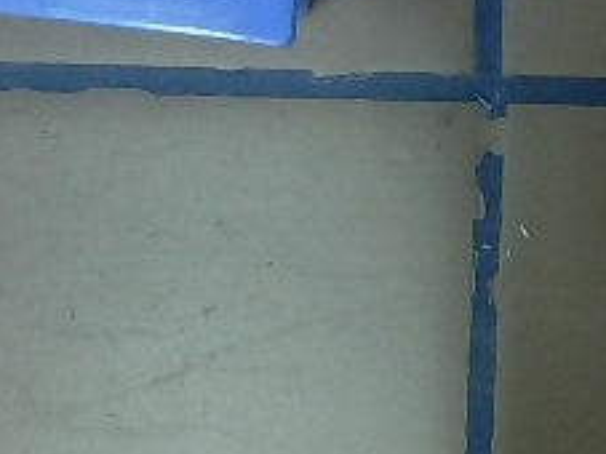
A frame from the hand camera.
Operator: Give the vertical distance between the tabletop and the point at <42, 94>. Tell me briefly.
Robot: Its height is 0.0cm.
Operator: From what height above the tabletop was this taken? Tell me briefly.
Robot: It's 44.9cm up.
